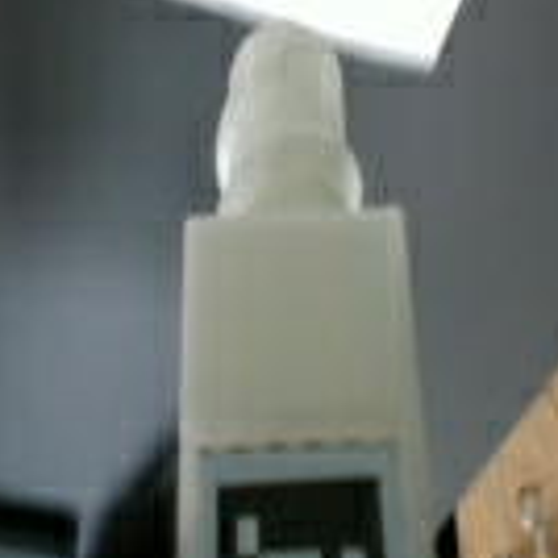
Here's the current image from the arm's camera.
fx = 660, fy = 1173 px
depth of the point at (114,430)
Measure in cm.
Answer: Around 34.2cm.
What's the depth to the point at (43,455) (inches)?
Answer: Around 13.9in.
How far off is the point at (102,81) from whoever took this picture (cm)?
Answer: Around 23.2cm.
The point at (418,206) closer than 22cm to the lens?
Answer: No.
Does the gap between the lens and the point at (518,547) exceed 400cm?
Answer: No.
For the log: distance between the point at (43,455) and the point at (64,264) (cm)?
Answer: Around 9.9cm.
